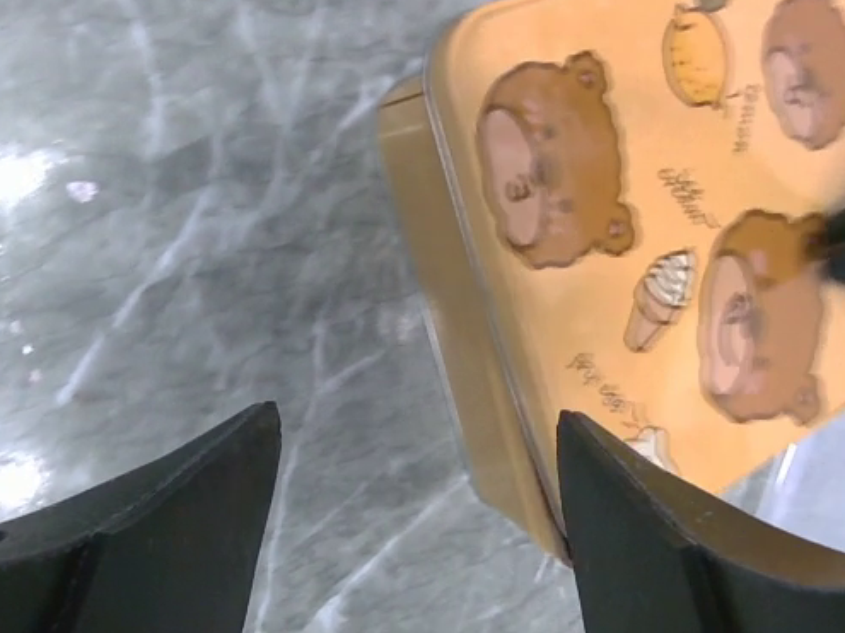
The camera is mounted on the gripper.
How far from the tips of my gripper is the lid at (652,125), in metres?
0.131 m.
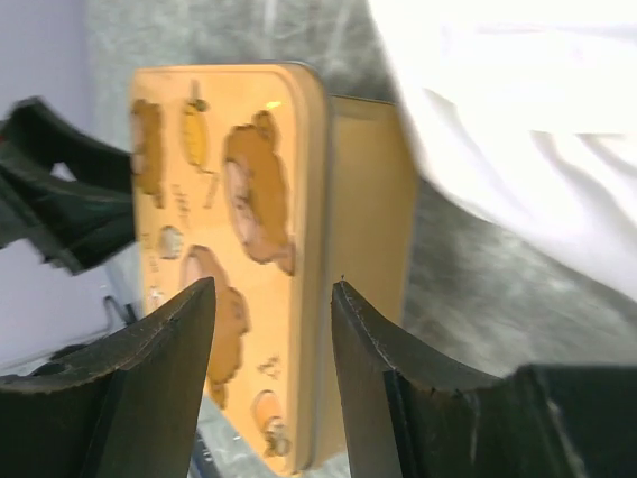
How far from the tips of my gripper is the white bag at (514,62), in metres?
0.097 m.
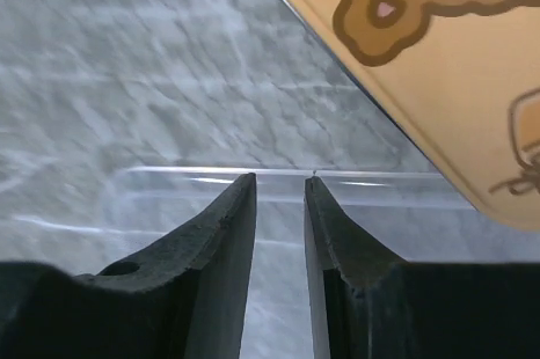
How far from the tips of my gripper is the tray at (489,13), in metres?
0.081 m.
